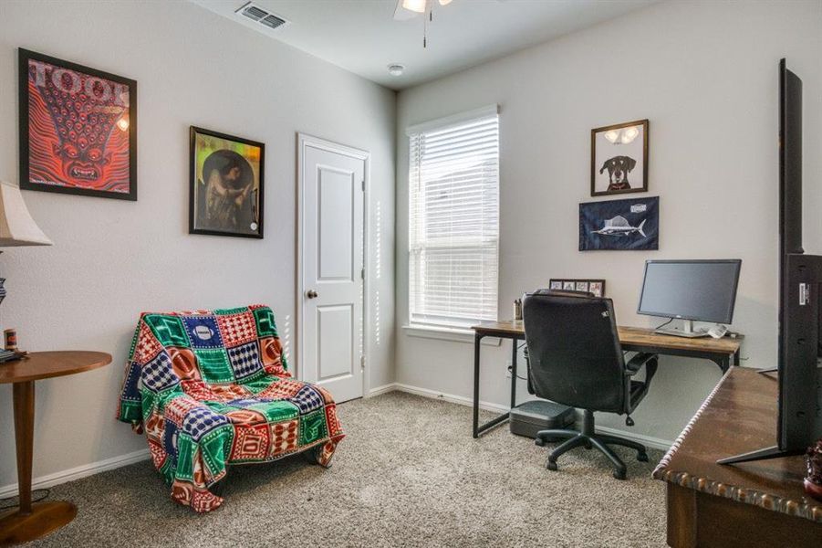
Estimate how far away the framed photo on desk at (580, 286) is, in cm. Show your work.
Edges: (548, 287), (605, 288)
Real size: about 40.5 cm
Size in the image = sqrt((605 - 548)^2 + (288 - 287)^2) = 57 px
Focal length: about 480 px
Distance from the camera = focal length * real size / size in the image = 480 * 40.5 / 57 = 341.1 cm
